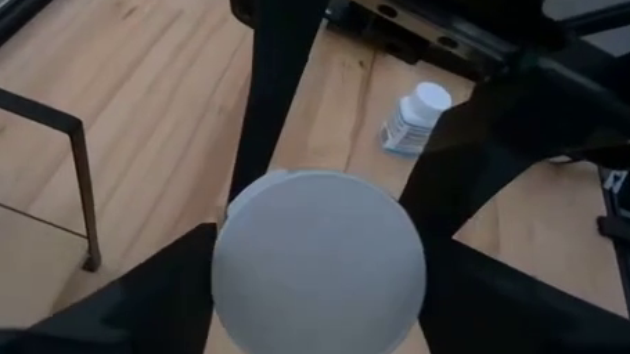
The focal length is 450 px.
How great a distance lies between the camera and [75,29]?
0.484 metres

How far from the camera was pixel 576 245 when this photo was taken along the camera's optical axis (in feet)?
1.777

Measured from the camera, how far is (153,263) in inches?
3.13

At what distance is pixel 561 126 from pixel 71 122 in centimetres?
20.8

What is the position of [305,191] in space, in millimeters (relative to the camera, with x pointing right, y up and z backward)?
(-2, -3, -92)

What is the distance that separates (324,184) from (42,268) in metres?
0.290

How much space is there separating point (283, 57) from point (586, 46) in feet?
0.290

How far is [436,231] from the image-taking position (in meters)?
0.128

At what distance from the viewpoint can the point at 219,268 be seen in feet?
0.305

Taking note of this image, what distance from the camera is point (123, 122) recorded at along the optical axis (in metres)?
0.439

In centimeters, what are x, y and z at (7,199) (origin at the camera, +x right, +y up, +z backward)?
(-26.2, -2.0, -36.0)

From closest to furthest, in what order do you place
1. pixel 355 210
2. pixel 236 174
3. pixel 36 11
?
1. pixel 355 210
2. pixel 236 174
3. pixel 36 11

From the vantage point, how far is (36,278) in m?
0.294

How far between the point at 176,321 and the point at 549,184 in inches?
23.70

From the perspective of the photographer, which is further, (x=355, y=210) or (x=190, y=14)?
(x=190, y=14)

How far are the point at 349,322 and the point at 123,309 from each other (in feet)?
0.160

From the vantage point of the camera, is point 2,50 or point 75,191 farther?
point 2,50

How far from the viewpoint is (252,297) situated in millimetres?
94

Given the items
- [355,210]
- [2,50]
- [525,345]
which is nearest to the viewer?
[525,345]

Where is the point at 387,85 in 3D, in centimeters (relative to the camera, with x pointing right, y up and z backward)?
(9.3, 12.1, -59.8)

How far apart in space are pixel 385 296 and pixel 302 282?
0.69 inches

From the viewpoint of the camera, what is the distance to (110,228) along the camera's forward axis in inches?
14.79

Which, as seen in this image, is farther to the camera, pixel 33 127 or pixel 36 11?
pixel 36 11
